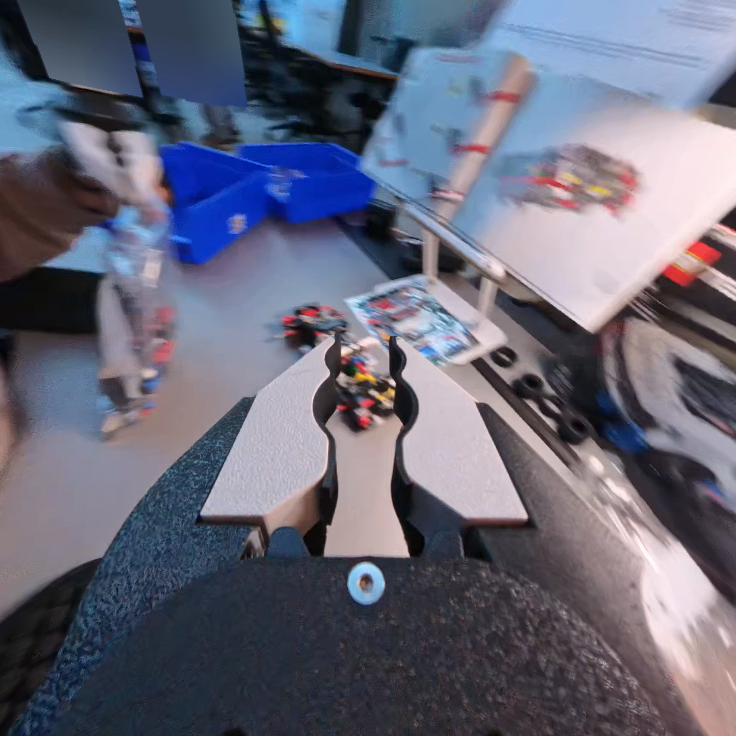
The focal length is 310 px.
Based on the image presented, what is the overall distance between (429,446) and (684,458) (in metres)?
0.44

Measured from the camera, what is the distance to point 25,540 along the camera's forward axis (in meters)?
0.27

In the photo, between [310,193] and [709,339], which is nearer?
[709,339]

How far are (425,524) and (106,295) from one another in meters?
0.36

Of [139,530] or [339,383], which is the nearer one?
[139,530]

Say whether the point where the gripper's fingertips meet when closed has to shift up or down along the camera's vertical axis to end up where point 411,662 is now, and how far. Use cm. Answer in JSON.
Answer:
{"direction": "down", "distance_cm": 5.4}

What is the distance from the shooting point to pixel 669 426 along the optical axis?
0.36 meters

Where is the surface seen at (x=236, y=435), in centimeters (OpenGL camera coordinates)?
(-3.5, -1.8, -8.2)

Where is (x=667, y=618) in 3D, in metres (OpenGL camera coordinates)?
(0.274, -0.230, -0.283)

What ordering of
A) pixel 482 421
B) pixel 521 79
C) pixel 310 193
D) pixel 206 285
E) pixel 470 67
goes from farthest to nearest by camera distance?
1. pixel 310 193
2. pixel 206 285
3. pixel 470 67
4. pixel 521 79
5. pixel 482 421

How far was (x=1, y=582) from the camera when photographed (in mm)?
246

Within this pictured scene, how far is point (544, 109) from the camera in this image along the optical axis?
0.36 meters

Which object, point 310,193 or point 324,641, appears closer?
point 324,641

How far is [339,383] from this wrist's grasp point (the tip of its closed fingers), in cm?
26.4

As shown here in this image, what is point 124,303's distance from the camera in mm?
286

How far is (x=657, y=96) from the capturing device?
0.986ft

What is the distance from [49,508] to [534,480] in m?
0.41

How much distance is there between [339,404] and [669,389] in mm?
388

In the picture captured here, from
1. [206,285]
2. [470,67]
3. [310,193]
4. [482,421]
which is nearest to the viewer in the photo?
[482,421]

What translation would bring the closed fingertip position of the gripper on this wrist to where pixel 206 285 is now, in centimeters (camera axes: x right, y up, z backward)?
(-27.9, 12.9, -38.0)

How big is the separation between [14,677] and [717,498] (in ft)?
2.02

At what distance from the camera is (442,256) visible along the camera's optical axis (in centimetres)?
66.5

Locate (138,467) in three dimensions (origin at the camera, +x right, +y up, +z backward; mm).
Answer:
(-238, -104, -320)

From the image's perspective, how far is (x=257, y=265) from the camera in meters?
0.60

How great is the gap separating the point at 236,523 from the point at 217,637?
0.067 ft

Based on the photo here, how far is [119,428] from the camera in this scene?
337 millimetres

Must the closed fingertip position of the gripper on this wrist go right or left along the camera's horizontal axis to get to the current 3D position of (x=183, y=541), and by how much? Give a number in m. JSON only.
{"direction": "left", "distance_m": 0.035}
